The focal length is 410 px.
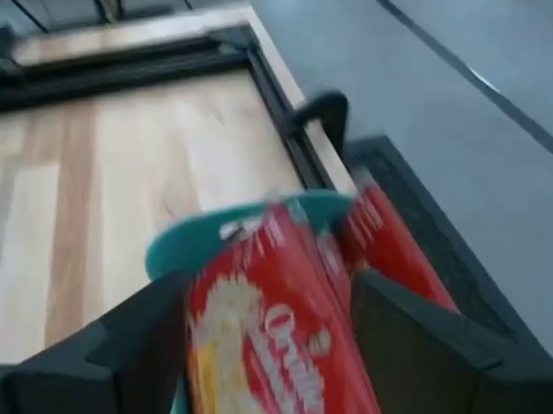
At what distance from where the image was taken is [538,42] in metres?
2.325

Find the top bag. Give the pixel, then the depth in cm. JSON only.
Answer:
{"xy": [279, 342], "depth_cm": 20.3}

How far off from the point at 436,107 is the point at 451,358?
200.0 cm

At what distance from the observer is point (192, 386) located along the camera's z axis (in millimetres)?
218

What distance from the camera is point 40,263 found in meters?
0.326

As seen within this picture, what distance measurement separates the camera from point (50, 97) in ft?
1.536

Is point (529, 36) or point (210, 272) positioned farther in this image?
point (529, 36)

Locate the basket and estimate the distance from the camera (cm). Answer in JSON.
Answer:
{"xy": [190, 245], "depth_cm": 25.1}

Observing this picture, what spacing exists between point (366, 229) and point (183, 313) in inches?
6.57

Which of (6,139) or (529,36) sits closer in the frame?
(6,139)

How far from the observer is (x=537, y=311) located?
1223 millimetres

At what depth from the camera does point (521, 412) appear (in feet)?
0.176

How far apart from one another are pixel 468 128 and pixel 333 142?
1.575 m

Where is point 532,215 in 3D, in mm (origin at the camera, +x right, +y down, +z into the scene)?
(856, 29, 1473)

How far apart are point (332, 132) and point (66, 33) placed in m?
0.434

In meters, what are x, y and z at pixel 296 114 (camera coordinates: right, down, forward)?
(0.019, -0.090, 0.410)

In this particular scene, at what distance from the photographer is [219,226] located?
0.257 m

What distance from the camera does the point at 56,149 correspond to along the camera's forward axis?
422mm

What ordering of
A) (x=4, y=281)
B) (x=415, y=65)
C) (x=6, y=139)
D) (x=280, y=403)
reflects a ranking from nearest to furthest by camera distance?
(x=280, y=403) < (x=4, y=281) < (x=6, y=139) < (x=415, y=65)
